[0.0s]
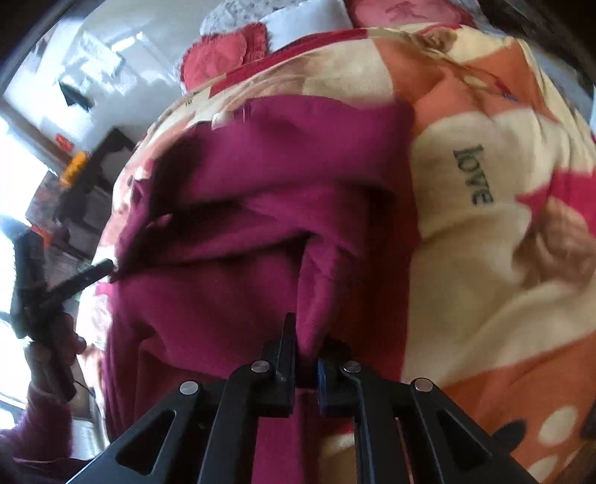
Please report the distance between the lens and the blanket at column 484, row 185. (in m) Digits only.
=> 0.111
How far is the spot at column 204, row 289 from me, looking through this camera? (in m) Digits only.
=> 0.136
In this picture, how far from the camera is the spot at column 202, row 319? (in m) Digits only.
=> 0.125
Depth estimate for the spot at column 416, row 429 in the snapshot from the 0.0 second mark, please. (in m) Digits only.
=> 0.050
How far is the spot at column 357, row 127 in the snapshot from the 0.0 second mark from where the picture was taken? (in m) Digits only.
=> 0.103
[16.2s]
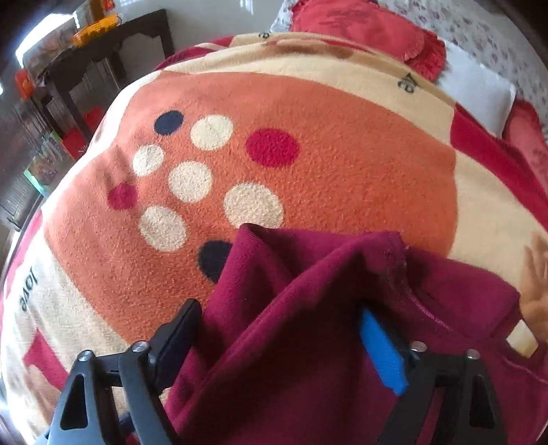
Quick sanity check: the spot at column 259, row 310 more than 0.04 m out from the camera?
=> Yes.
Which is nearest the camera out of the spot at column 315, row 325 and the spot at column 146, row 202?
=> spot at column 315, row 325
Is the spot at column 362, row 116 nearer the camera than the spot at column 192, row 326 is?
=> No.
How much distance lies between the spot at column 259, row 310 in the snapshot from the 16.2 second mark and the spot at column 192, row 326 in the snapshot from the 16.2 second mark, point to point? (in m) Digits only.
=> 0.033
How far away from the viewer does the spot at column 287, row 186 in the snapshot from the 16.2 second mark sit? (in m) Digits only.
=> 0.123
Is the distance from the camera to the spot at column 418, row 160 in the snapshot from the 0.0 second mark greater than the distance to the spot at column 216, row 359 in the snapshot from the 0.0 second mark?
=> Yes.
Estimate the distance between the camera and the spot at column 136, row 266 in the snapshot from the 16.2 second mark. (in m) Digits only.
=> 0.122
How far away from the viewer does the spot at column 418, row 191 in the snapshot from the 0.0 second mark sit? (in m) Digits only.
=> 0.135
